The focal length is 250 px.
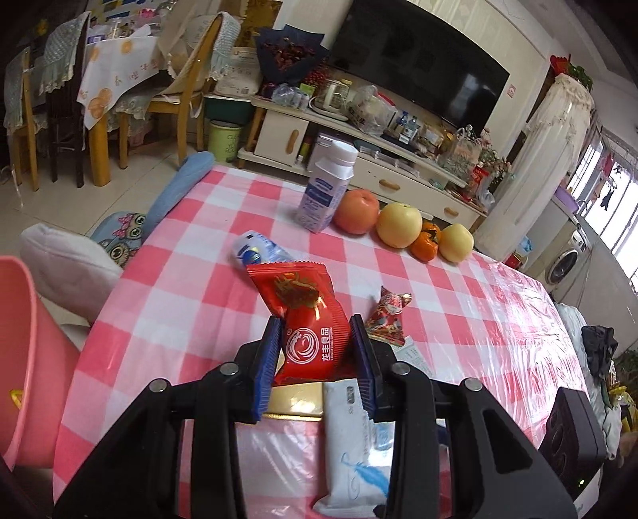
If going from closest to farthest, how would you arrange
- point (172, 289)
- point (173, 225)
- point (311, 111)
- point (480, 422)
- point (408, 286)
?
point (480, 422)
point (172, 289)
point (173, 225)
point (408, 286)
point (311, 111)

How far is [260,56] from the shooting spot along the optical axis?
961 millimetres

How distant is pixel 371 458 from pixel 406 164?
1544mm

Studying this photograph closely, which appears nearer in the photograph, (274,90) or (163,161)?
(274,90)

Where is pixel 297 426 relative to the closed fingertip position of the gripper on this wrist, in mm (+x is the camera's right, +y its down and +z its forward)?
(-15, 103, 39)

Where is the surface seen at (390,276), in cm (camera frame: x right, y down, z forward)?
(11.4, 2.3, 35.8)

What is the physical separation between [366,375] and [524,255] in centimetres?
245.4

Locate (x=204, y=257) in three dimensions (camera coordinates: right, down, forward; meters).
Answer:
(-0.129, -0.004, 0.265)

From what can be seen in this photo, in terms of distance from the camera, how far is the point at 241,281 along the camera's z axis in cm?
26.0

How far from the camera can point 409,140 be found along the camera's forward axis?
4.510 feet

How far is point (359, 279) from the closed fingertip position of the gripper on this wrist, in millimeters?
208

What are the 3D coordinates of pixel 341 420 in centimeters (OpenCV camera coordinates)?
(2.1, 12.9, 16.7)

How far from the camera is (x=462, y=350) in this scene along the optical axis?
0.964ft

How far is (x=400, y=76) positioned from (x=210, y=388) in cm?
173.8

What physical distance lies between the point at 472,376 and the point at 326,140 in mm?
1274

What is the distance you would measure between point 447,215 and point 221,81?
1744 millimetres

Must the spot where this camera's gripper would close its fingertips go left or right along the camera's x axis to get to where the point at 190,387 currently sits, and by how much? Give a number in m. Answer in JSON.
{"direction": "left", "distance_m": 0.044}

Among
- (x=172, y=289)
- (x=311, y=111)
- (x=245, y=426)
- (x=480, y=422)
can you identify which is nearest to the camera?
(x=480, y=422)

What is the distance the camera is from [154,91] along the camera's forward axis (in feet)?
2.690

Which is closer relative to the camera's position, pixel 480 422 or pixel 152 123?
pixel 480 422

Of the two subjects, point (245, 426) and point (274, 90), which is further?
point (274, 90)

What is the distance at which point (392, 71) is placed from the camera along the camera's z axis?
1148 mm

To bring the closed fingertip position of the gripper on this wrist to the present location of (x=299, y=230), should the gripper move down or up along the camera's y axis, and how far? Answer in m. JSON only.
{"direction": "up", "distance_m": 0.079}

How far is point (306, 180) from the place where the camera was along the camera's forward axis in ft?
4.725

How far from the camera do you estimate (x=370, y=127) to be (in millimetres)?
1200

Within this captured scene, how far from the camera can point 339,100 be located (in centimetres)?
122.1

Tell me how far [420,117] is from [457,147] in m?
0.334
